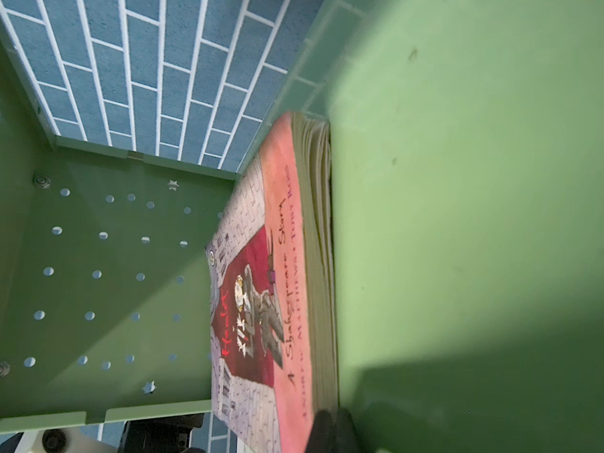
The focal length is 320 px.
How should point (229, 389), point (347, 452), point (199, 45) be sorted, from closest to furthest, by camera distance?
point (347, 452)
point (229, 389)
point (199, 45)

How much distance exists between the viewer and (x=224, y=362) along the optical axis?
0.226 m

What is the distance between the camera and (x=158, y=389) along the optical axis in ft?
0.869

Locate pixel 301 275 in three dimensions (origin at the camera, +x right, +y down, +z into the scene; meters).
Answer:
(0.000, 0.015, 0.106)

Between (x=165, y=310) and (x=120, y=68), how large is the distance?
0.378 metres

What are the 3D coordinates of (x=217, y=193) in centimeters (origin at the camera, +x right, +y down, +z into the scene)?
(-8.4, -2.9, 33.7)

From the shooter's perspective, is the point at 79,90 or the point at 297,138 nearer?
the point at 297,138

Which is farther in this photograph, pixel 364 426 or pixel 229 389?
pixel 229 389

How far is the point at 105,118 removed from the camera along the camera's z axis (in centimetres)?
60.8

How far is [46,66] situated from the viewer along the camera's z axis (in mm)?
501

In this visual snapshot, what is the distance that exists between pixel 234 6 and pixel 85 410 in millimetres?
407

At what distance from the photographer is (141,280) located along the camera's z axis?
0.944 ft

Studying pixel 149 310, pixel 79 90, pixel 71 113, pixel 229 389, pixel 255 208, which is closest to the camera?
pixel 255 208

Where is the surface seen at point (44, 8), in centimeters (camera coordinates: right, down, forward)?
(-29.9, -23.7, 41.9)

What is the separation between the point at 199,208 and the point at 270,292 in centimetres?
21.1

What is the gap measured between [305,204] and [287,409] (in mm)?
70

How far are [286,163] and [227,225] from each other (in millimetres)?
115

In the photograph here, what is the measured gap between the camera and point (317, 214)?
0.109 m

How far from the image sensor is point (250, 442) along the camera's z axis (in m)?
0.162

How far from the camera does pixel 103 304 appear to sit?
27.2cm

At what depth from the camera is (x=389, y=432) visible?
0.256 feet

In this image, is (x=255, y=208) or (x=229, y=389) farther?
(x=229, y=389)

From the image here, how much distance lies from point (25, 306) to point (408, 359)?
0.290 metres
